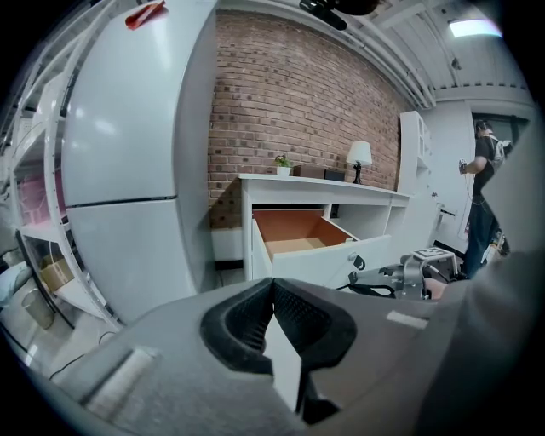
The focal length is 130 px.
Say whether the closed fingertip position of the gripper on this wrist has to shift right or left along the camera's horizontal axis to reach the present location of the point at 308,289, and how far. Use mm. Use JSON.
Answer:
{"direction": "right", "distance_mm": 18}

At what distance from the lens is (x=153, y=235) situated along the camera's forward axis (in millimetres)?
279

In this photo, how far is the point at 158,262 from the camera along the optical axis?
0.993ft

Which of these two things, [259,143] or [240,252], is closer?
[259,143]

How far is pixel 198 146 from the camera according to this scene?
1.614ft

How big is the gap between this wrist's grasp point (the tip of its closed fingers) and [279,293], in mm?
17

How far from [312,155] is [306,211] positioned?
72.6 cm

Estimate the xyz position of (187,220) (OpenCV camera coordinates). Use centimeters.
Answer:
(-28.6, 1.1, 39.1)

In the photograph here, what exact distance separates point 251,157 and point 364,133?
121.8 centimetres

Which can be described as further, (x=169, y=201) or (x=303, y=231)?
(x=303, y=231)

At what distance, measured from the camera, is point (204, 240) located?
662 mm

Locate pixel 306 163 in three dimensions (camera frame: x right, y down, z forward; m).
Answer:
(0.274, -0.434, 0.979)

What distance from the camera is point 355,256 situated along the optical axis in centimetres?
20.4

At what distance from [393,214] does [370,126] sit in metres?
1.028

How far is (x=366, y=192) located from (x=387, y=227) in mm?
611

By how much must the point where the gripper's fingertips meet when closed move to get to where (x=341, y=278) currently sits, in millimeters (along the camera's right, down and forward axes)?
(118, 59, 102)

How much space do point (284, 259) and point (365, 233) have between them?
0.929m

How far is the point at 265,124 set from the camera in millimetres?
803

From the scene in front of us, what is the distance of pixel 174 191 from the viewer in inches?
11.00

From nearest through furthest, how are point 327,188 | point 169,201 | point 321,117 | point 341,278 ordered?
1. point 341,278
2. point 169,201
3. point 327,188
4. point 321,117

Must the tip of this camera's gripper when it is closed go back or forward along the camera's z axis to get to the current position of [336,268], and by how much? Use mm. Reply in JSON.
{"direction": "forward", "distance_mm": 92}

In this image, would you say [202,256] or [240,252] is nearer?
[202,256]

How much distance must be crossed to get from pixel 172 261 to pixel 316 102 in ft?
4.515

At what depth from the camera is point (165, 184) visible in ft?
0.853

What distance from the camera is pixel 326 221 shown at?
46.3 cm

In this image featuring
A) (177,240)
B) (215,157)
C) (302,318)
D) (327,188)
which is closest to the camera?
(302,318)

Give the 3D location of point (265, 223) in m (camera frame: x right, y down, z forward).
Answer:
(-0.027, 0.020, 0.455)
